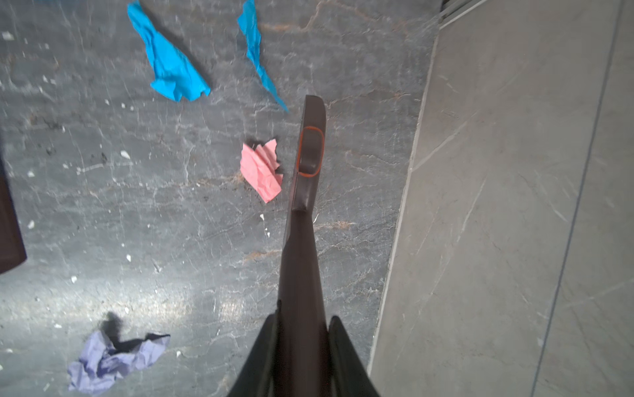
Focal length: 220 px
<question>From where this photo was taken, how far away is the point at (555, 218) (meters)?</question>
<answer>It's roughly 0.250 metres from the lens.</answer>
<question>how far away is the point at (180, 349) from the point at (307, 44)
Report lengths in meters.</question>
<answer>It's about 0.398 metres.</answer>
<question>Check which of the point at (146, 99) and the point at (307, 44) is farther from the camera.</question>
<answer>It would be the point at (307, 44).</answer>
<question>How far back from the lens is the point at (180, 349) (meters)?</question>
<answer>0.273 metres from the camera.</answer>
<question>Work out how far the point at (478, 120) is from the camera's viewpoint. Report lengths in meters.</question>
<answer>The point at (478, 120) sits about 0.339 metres away.</answer>
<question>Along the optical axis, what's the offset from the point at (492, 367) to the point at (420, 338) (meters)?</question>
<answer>0.088 metres more distance.</answer>
